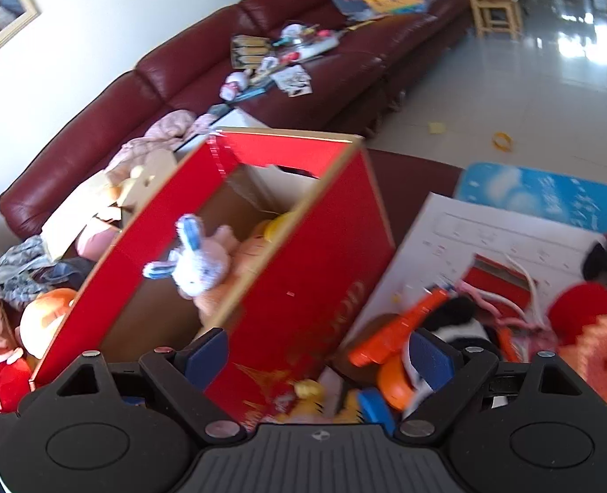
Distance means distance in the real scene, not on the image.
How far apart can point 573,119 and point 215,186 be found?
159.6 cm

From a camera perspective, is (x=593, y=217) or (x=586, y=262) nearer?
(x=586, y=262)

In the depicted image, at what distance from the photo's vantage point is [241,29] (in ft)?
4.822

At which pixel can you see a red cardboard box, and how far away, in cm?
[311, 276], 33.2 cm

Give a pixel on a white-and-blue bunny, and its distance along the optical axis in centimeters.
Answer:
(196, 263), 41.6 centimeters

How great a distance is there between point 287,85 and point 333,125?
0.244 m

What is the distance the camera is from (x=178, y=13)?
1.366 m

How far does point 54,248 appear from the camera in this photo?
2.647 ft

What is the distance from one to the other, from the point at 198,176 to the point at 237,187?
7.0 centimetres

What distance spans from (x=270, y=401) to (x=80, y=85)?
5.358 feet

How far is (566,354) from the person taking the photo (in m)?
0.189

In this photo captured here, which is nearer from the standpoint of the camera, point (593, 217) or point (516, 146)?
point (593, 217)

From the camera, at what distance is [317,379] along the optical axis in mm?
405

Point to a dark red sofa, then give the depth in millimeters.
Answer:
[178,81], 1361 millimeters

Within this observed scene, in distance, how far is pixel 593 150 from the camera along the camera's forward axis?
0.937 m

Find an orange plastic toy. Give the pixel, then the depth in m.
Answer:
(400, 334), 0.301 m

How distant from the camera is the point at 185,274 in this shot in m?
0.423

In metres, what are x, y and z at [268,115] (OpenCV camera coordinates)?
(-0.128, -0.474, 1.132)

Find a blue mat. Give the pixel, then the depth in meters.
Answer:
(555, 197), 0.404 meters

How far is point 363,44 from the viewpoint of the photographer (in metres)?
1.371

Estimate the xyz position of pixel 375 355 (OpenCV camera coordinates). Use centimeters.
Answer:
(7.0, 10.6, 30.7)

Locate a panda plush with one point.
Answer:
(458, 327)

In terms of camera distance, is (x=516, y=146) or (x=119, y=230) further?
(x=516, y=146)
